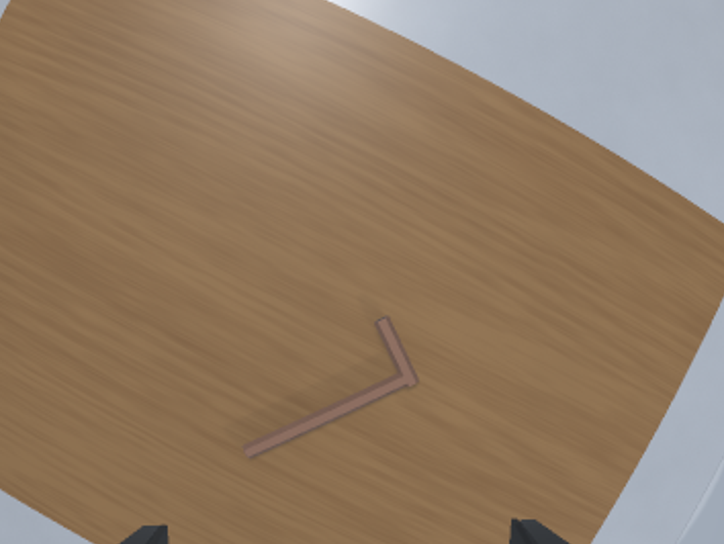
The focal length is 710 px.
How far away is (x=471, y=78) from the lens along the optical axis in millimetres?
288

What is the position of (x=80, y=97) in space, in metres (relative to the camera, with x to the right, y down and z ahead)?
(-0.121, -0.077, 0.284)

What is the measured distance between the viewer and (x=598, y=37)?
0.948ft

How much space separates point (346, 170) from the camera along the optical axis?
0.946 ft

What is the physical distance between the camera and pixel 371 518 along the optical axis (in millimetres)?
294

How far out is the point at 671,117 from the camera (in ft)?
0.955

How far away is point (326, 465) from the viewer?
29.3 cm

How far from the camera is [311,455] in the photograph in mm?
293

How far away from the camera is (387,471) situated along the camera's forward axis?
11.56 inches

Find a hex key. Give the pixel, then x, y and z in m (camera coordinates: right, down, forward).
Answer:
[350,401], at (-0.004, 0.053, 0.286)
